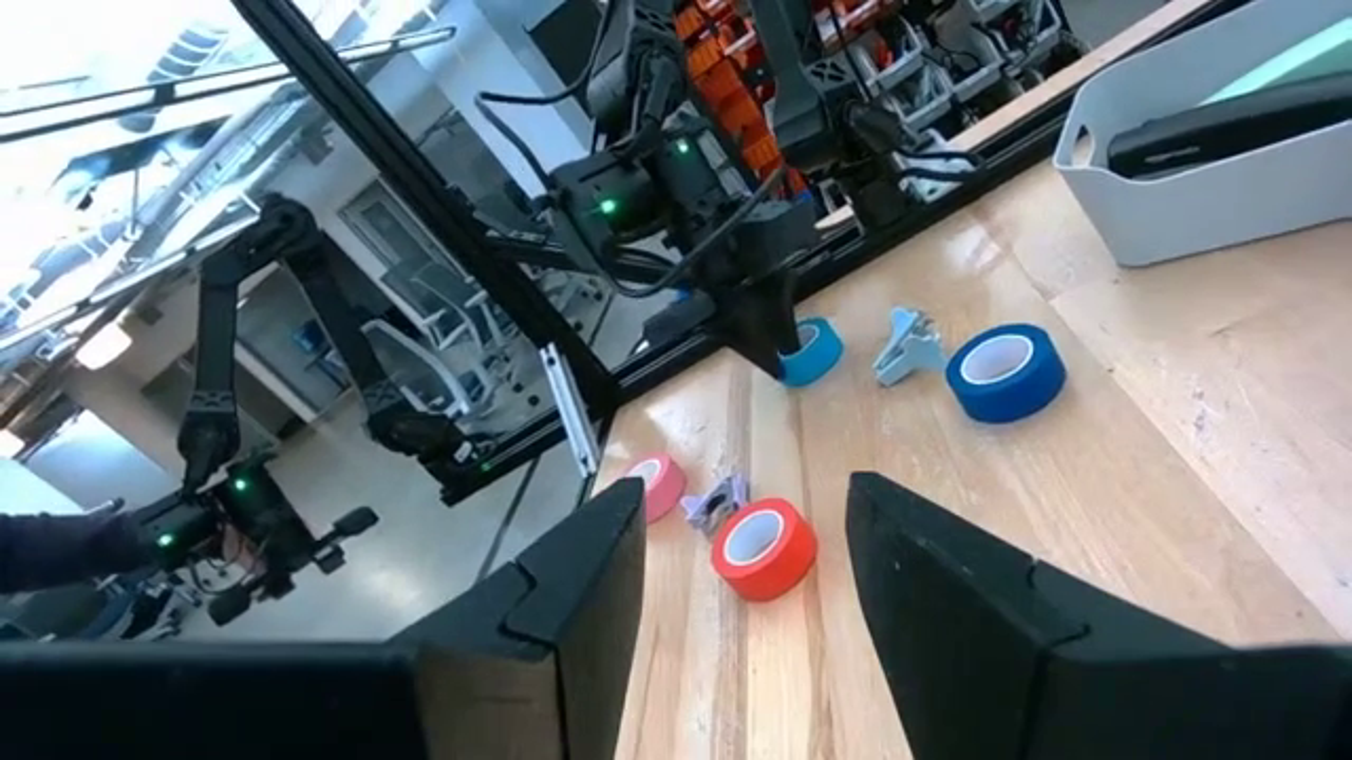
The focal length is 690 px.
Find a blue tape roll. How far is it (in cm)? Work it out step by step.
Position in the image: (1006, 370)
Opposite edges: (958, 397), (1052, 350)
Size in pixels = sqrt((1052 - 958)**2 + (397 - 350)**2) = 105 px
Actual size ~ 5.6 cm
Distance from the camera = focal length * actual size / size in pixels = 690 * 5.6 / 105 = 36.8 cm
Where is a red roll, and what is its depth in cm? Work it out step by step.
Position in the image: (767, 539)
Opposite edges: (729, 583), (800, 513)
Size in pixels = sqrt((800 - 729)**2 + (583 - 513)**2) = 100 px
Actual size ~ 5.8 cm
Distance from the camera = focal length * actual size / size in pixels = 690 * 5.8 / 100 = 40.0 cm
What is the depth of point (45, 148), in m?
3.729
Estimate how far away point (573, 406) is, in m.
0.730
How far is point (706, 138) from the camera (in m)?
0.520
